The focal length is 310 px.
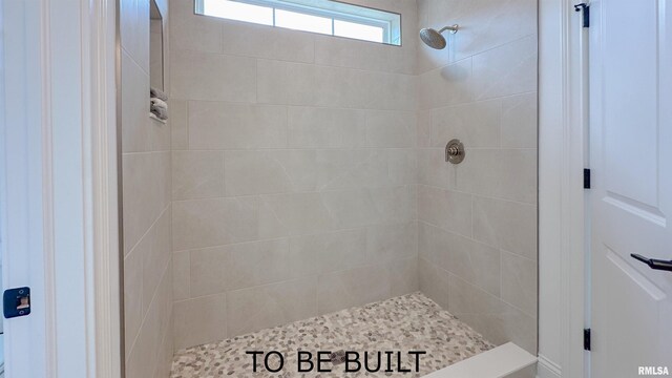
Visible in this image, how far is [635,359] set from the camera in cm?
102

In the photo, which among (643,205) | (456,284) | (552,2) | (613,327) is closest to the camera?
(643,205)

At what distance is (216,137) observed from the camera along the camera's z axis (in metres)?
1.77

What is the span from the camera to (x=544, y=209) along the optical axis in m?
1.48

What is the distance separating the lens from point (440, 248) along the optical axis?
7.12 ft

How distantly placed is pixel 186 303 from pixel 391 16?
2.35 meters

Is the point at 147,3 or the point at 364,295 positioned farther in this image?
the point at 364,295

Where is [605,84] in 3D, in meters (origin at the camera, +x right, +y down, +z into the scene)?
(1.02, -0.39, 1.16)

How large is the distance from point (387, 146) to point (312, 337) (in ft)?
4.49

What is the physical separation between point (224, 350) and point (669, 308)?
1.90m

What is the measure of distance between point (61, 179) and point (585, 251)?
70.2 inches

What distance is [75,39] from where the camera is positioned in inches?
24.3

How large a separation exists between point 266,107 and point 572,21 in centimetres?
156

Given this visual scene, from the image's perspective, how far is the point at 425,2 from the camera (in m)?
2.21

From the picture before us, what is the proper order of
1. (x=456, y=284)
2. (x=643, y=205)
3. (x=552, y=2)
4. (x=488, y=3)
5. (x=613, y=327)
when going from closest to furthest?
(x=643, y=205), (x=613, y=327), (x=552, y=2), (x=488, y=3), (x=456, y=284)

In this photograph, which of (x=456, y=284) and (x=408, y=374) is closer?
(x=408, y=374)

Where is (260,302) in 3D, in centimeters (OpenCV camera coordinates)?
(-47, 72, 193)

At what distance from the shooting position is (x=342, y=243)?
214 cm

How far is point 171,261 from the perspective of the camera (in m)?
1.69

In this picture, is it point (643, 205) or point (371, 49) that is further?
point (371, 49)

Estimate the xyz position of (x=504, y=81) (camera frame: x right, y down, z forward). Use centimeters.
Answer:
(90, -58, 165)

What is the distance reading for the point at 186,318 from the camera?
5.77ft

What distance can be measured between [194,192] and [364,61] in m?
1.40
